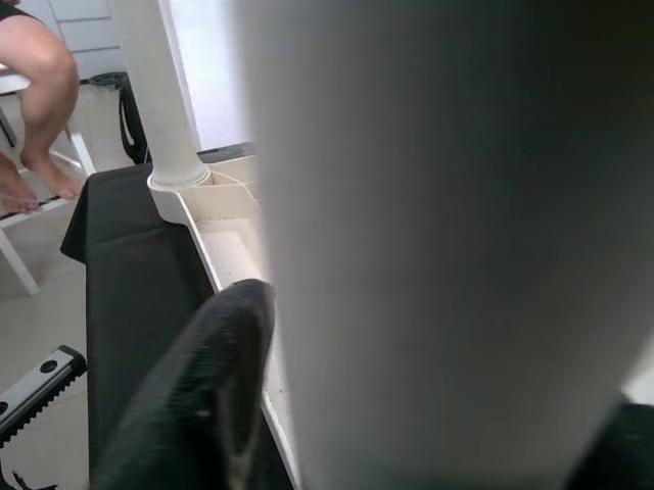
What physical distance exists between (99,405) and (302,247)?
0.254 m

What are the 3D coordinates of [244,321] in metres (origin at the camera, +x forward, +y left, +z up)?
(0.077, 0.015, -0.015)

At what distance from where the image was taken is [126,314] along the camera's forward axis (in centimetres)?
31.1

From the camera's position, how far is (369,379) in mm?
73

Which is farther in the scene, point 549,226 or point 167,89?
point 167,89

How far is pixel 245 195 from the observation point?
1.262 feet

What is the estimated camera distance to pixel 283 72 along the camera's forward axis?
6.5 centimetres

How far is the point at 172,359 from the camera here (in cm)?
6.8

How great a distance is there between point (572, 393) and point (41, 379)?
0.317 metres

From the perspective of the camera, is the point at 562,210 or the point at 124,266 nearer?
the point at 562,210

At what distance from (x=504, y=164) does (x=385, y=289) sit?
0.070 feet

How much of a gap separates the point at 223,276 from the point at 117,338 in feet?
0.282

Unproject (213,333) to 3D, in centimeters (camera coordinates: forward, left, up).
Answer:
(7.3, 1.9, -1.7)

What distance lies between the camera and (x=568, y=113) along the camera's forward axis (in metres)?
0.037

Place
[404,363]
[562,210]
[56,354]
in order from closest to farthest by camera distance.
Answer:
[562,210], [404,363], [56,354]

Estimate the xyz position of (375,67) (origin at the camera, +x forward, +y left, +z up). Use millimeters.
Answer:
(38, -5, 15)

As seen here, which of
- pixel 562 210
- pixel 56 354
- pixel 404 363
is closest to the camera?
pixel 562 210

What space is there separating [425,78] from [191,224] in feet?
1.103

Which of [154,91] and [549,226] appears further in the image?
[154,91]

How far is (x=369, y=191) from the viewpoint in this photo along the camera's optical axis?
45mm

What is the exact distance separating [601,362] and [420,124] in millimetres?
47

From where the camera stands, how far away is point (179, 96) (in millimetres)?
357

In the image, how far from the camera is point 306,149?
6.2 centimetres
